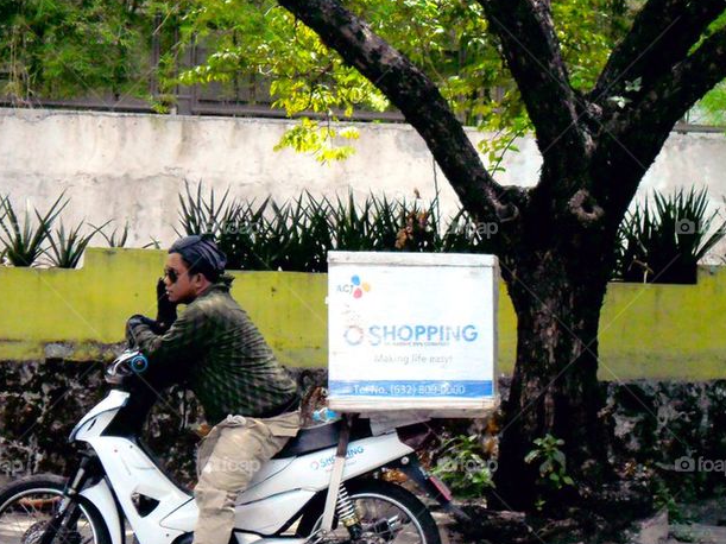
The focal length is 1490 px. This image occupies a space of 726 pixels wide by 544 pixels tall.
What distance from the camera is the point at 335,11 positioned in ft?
31.1

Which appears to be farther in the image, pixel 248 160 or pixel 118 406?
pixel 248 160

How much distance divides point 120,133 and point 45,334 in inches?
242

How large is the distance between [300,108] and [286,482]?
5.47 meters

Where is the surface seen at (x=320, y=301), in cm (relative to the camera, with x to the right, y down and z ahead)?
(-33, 22, 1140)

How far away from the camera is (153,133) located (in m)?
17.2

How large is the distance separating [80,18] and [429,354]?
34.0 ft

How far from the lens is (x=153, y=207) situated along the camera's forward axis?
17.2 metres

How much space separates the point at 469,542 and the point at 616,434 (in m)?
2.47

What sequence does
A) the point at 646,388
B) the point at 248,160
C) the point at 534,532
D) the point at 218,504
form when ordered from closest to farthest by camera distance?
1. the point at 218,504
2. the point at 534,532
3. the point at 646,388
4. the point at 248,160

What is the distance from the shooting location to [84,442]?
25.0ft

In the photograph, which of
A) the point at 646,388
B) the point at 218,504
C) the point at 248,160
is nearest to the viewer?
the point at 218,504

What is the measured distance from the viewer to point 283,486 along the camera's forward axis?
24.8ft

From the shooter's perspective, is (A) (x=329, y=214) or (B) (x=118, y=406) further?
(A) (x=329, y=214)

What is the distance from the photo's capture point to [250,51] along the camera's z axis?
42.3 feet

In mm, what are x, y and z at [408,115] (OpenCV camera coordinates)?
(286, -987, 9425)

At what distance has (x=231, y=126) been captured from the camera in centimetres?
1716

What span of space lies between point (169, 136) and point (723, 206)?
6395mm

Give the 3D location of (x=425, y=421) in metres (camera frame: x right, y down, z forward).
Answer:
(0.33, 0.78, 7.75)

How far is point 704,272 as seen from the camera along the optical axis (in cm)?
1109

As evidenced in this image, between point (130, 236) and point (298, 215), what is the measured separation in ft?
17.5

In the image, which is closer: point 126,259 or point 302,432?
point 302,432

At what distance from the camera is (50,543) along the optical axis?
7.58 m
